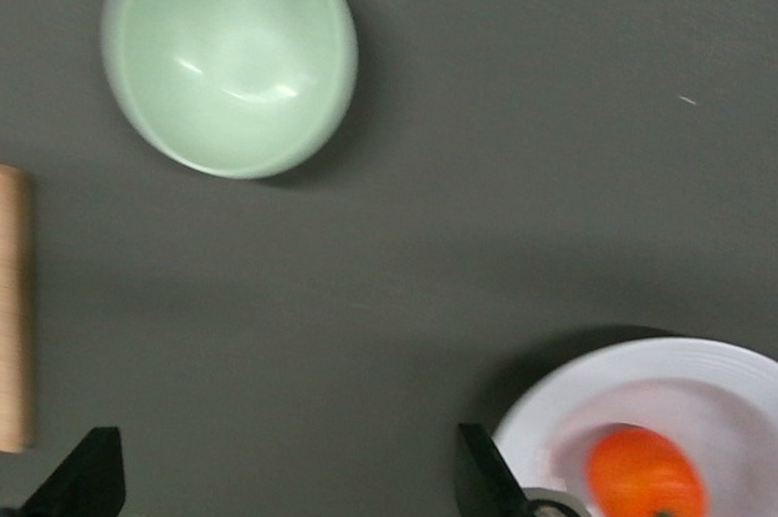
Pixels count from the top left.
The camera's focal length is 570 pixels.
> At which pixel can you see the orange, and how far away, in cm?
(644, 476), 36.3cm
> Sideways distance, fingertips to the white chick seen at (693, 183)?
I'd need a view that shows the white chick, and this one doesn't.
